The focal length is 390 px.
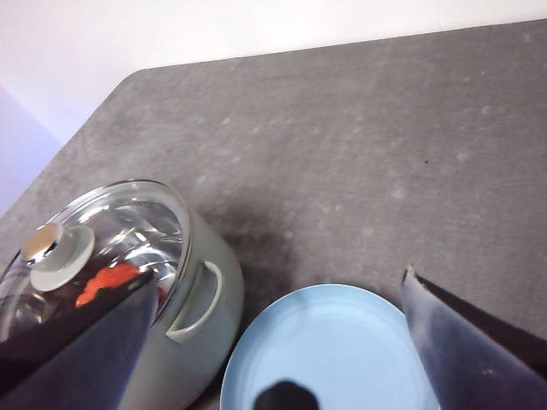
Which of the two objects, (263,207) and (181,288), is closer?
(181,288)

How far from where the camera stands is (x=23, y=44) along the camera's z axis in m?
1.110

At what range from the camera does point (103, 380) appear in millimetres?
97

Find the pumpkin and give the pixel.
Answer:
(112, 282)

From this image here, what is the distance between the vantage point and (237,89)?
0.777 meters

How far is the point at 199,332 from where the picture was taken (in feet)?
1.179

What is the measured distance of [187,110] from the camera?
2.625 ft

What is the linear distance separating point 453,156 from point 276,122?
0.293 metres

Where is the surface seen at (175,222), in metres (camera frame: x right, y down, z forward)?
(-0.114, 0.021, 0.457)

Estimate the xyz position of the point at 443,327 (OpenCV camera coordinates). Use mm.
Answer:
(45, 32, 103)

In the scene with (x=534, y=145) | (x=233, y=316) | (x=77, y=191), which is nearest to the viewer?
(x=233, y=316)

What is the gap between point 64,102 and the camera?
4.171 ft

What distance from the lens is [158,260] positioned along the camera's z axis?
51.2 centimetres

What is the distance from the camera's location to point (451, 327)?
0.099m

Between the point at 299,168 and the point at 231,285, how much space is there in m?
0.224

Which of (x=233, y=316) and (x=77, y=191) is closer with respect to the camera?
(x=233, y=316)

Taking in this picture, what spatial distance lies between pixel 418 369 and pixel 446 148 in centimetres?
27.3

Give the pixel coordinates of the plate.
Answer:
[334,345]

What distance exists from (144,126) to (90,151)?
133 mm
